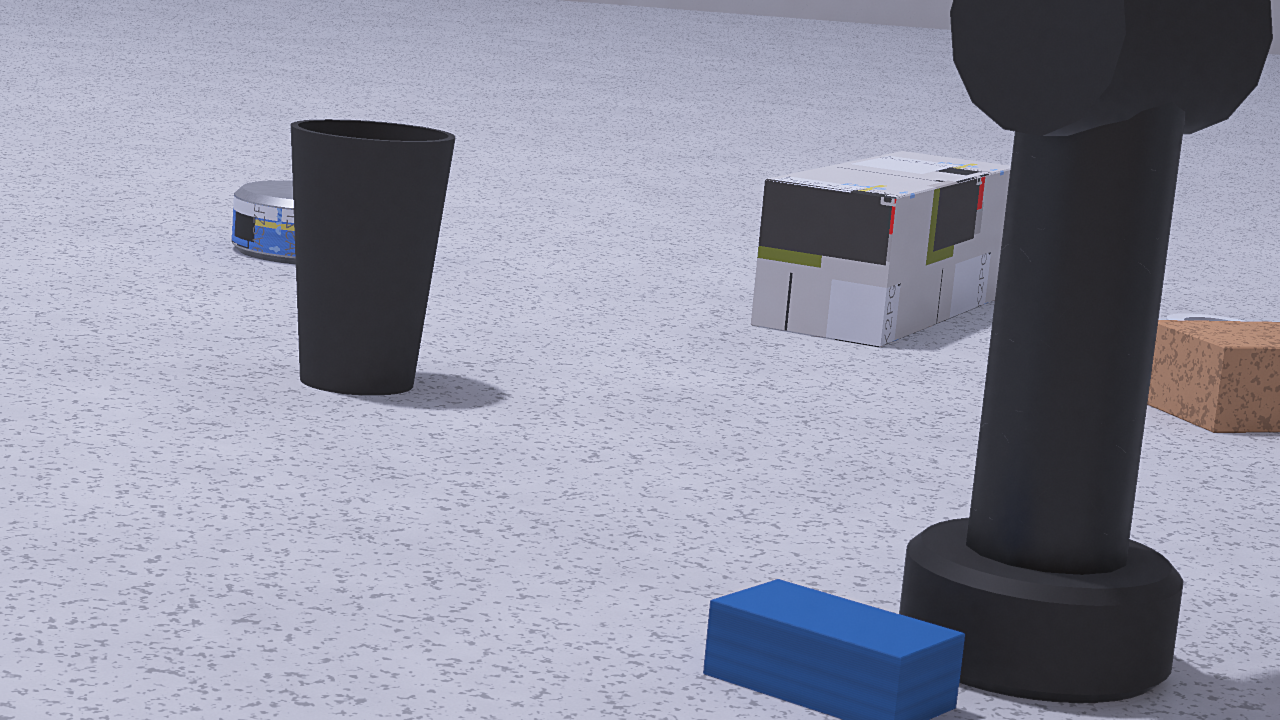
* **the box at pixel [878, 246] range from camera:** 123.1 cm
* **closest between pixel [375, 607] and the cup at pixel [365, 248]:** pixel [375, 607]
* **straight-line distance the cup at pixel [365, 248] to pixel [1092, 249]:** 39.2 cm
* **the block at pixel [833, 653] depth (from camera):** 68.5 cm
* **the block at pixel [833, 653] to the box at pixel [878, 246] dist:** 56.7 cm
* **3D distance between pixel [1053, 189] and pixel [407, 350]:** 39.8 cm
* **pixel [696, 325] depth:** 125.5 cm
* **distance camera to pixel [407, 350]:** 103.7 cm
